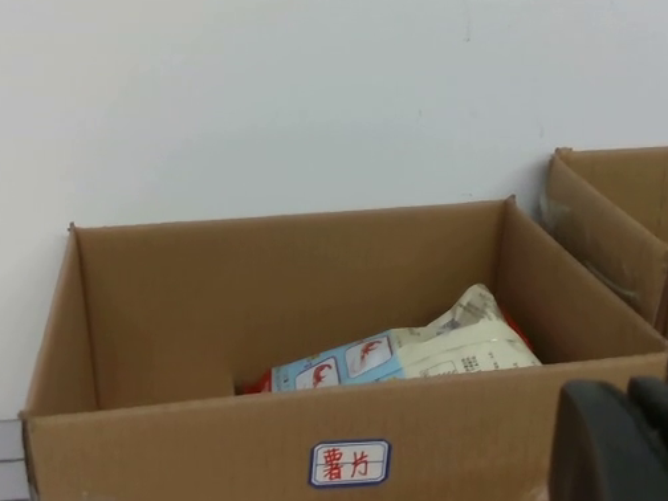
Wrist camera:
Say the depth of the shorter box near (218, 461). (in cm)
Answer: roughly 35.9 cm
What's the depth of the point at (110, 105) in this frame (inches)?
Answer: roughly 19.8 in
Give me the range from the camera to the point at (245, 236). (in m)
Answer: roughly 0.542 m
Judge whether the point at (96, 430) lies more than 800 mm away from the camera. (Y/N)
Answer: N
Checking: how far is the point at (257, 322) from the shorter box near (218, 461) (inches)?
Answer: roughly 8.5 in
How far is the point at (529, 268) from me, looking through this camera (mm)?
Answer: roughly 542 mm
